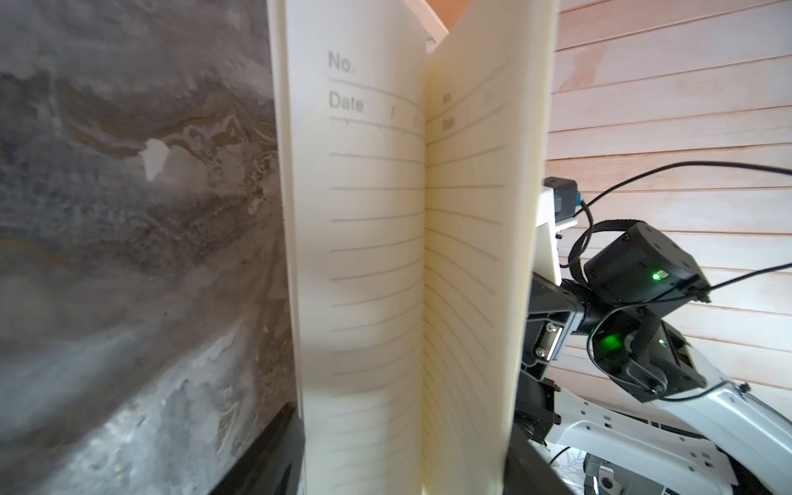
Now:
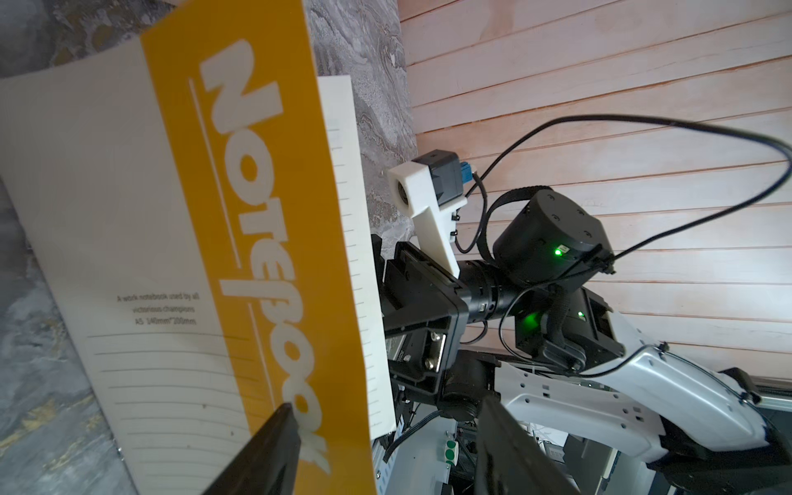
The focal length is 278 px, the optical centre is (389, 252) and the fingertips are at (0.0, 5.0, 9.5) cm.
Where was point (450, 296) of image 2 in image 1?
[565, 297]
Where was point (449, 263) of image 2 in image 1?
[554, 273]
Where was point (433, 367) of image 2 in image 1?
[544, 356]
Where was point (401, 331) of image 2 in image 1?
[527, 317]
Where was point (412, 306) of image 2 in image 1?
[539, 297]
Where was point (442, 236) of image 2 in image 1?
[552, 248]
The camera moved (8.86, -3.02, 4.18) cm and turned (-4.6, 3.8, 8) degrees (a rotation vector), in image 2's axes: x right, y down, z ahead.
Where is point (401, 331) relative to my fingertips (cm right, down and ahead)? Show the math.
Match in image 1: (527, 317)
Lens distortion: small
Without the rotation = (527, 317) rotated by (4.6, -3.8, -8) degrees = (509, 275)
Parallax in x = 509 - 401 = 108 px
Pixels from centre = 509 - 389 = 120 px
Depth = (focal length · move right - pixels from centre · move ahead) / parallax = (278 · 8.86 - 120 · 4.18) / 108 = (2463.08 - 501.6) / 108 = 1961.48 / 108 = 18.2 cm
Right of the camera ≈ 0.8 cm
Down from the camera ≈ 4.8 cm
Offset = (right, down, depth) - fingertips = (0.8, 4.8, 18.2) - (0.0, 5.0, 9.5) = (0.8, -0.2, 8.7) cm
Would closing now pinch that exact spot? no
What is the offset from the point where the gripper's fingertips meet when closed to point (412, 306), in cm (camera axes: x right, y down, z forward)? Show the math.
Match in image 1: (539, 297)
Lens distortion: small
Without the rotation = (539, 297) rotated by (4.6, -3.8, -8) degrees = (518, 254)
Parallax in x = 518 - 412 = 106 px
Pixels from centre = 518 - 389 = 129 px
Depth = (focal length · move right - pixels from centre · move ahead) / parallax = (278 · 8.86 - 129 · 4.18) / 106 = (2463.08 - 539.22) / 106 = 1923.86 / 106 = 18.1 cm
Right of the camera ≈ 1.5 cm
Down from the camera ≈ 3.3 cm
Offset = (right, down, depth) - fingertips = (1.5, 3.3, 18.1) - (0.0, 5.0, 9.5) = (1.5, -1.7, 8.6) cm
Would closing now pinch that exact spot? no
